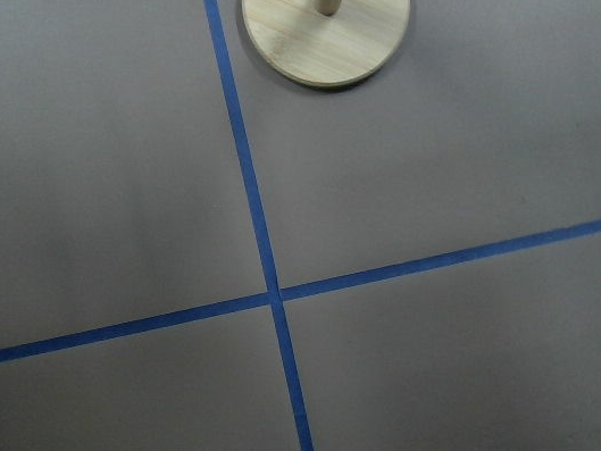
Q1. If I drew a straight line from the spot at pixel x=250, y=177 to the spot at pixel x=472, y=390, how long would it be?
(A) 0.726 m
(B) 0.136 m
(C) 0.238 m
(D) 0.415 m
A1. C

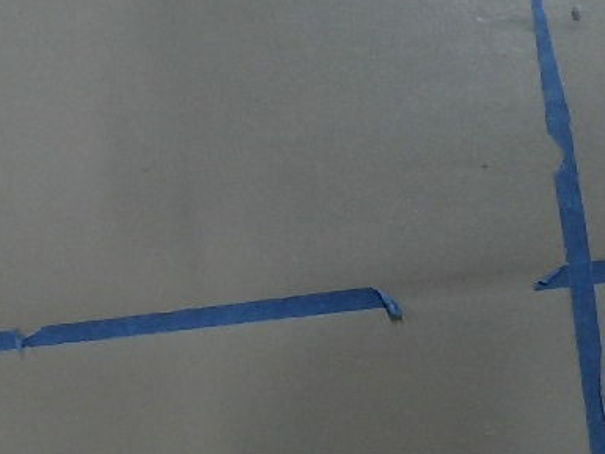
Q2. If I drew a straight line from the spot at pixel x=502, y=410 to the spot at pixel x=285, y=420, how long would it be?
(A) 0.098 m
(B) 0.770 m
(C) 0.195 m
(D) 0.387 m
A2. A

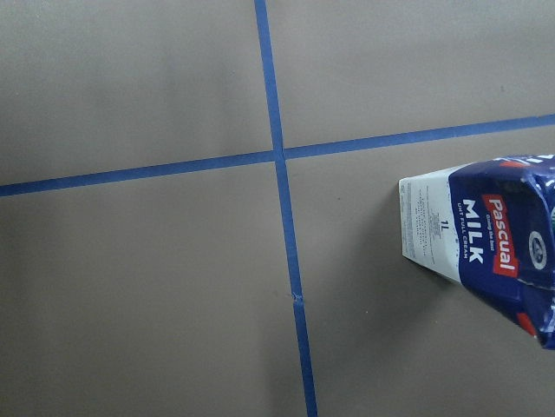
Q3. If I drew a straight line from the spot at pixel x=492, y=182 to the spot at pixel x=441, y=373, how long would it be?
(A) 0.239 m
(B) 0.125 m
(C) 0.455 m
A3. A

